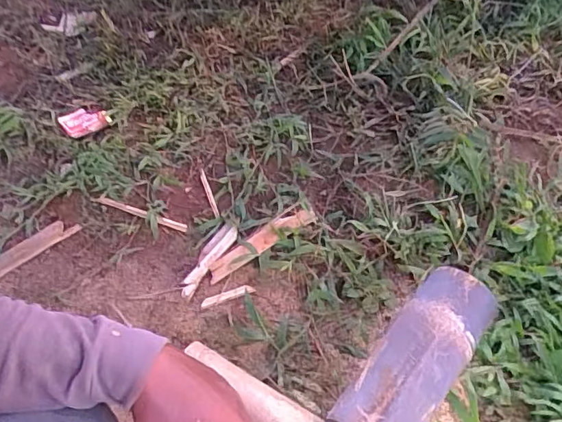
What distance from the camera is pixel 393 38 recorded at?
1120mm

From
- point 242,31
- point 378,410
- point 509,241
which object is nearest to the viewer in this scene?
point 378,410

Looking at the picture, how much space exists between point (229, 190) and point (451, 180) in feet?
1.327

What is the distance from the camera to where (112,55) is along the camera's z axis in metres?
1.133

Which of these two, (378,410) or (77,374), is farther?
(378,410)

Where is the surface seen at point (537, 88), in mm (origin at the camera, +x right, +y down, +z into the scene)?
(584, -278, 1159)

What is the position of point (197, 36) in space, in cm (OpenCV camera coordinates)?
(-19.5, -40.5, 118.2)

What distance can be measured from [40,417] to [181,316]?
0.408 m

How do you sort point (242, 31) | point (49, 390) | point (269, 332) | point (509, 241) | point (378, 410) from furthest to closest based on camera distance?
point (242, 31) > point (509, 241) > point (269, 332) > point (378, 410) > point (49, 390)

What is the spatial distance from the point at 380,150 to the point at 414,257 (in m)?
0.235

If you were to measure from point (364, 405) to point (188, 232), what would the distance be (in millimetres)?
450

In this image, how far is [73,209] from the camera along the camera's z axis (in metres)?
0.901

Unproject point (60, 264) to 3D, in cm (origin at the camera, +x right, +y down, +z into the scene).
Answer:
(-36.9, 9.0, 85.2)

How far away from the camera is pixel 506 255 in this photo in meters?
0.860

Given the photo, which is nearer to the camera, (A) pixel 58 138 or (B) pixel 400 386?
(B) pixel 400 386

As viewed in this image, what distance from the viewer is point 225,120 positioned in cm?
102.0

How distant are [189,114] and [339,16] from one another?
491mm

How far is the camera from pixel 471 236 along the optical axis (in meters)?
0.883

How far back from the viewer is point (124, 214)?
2.947 ft

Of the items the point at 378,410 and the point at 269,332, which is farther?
the point at 269,332

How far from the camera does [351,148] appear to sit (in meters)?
0.991

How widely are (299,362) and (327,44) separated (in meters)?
0.755

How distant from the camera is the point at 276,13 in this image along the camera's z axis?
1.222 meters
